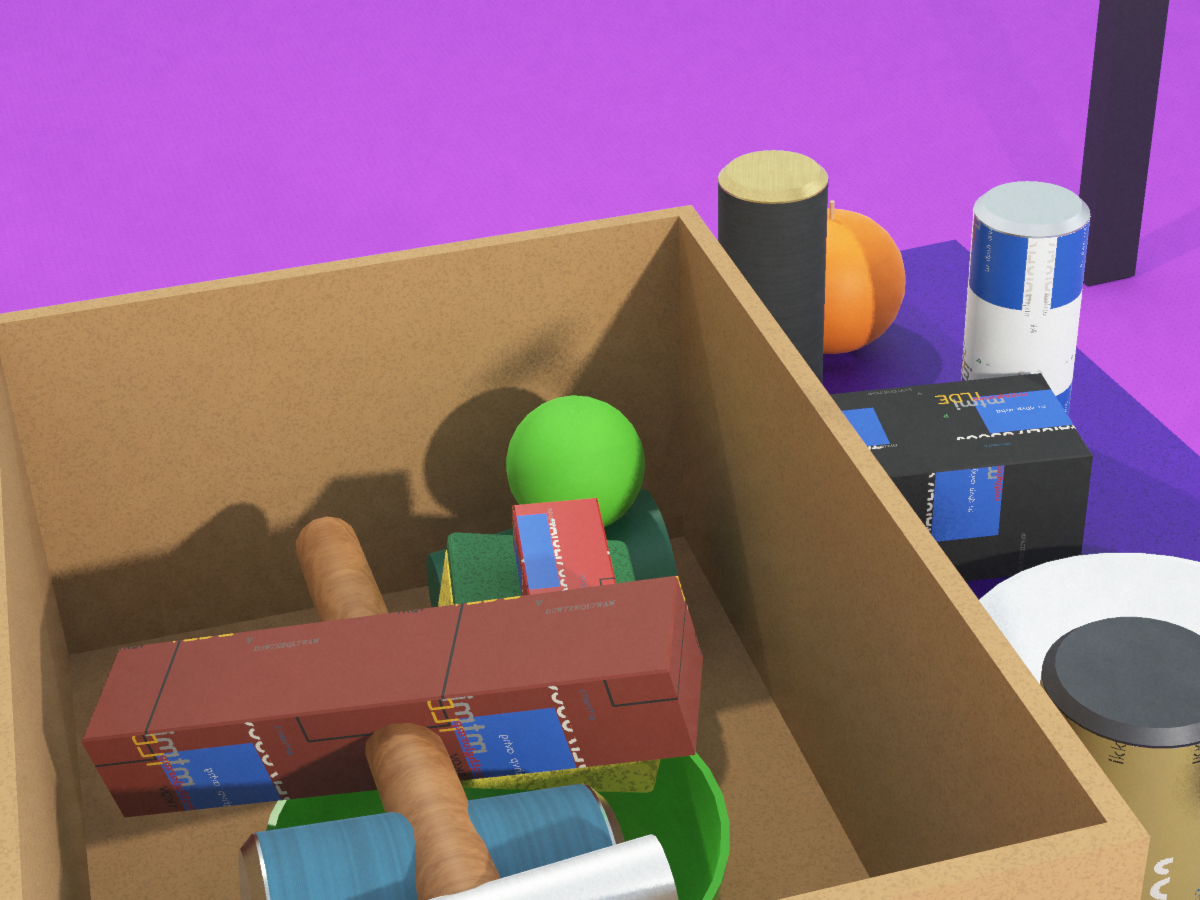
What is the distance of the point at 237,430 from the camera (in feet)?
2.784

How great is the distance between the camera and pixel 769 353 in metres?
0.762

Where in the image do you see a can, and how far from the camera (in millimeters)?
(1025, 284), 925 millimeters

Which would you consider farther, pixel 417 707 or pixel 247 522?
pixel 247 522

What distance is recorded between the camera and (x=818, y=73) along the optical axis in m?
3.095

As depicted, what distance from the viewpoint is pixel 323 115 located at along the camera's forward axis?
302.6 cm

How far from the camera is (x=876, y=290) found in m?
1.042

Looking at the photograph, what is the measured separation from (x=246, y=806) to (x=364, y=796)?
0.072 m

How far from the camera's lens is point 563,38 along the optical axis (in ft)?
10.665

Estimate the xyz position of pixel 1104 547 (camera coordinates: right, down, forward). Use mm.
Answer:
(233, 45, 930)

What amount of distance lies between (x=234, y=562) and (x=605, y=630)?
293 mm

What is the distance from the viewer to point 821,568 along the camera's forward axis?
746mm

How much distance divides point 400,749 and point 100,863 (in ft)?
0.685

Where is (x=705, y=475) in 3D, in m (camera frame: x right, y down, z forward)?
(0.046, 0.011, 0.885)

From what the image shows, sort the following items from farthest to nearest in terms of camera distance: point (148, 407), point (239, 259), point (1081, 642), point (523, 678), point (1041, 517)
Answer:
point (239, 259), point (1041, 517), point (148, 407), point (1081, 642), point (523, 678)

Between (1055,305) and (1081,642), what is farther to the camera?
(1055,305)

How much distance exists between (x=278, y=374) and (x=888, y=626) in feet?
0.964

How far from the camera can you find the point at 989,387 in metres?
0.931
